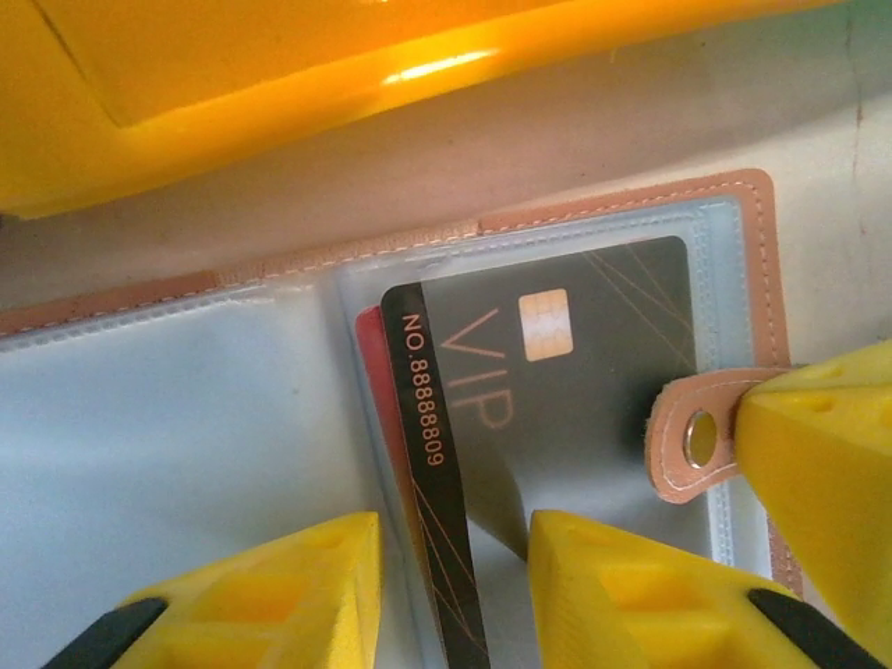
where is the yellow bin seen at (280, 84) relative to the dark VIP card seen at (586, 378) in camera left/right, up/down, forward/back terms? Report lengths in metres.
left 0.041 meters, up 0.032 meters, back 0.044 meters

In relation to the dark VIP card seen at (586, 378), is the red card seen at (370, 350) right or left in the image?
left

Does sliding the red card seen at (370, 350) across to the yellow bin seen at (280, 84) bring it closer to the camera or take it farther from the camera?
closer

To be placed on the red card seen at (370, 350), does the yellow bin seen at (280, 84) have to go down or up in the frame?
down

